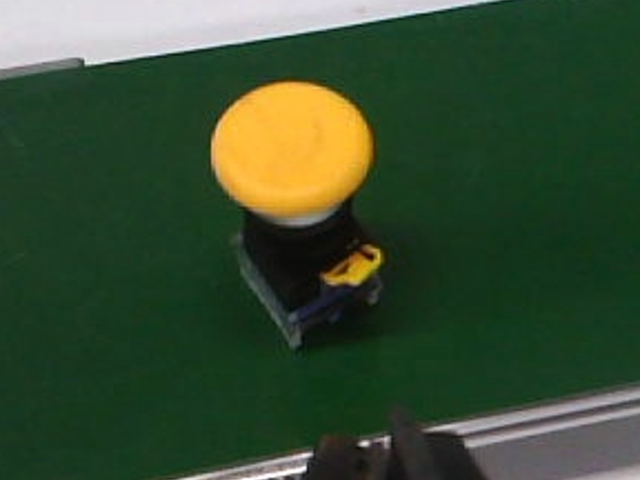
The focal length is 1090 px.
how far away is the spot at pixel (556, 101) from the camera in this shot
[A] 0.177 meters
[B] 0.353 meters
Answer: [B] 0.353 meters
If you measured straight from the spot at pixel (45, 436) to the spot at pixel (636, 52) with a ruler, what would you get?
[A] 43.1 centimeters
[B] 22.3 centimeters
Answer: [B] 22.3 centimeters
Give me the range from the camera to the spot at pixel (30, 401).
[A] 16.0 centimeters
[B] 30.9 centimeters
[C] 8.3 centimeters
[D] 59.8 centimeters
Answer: [B] 30.9 centimeters
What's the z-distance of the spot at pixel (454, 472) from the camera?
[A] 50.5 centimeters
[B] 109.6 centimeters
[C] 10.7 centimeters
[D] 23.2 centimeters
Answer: [C] 10.7 centimeters
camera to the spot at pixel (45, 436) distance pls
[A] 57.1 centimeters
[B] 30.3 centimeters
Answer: [B] 30.3 centimeters
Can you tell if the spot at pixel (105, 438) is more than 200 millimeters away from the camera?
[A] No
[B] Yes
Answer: [B] Yes
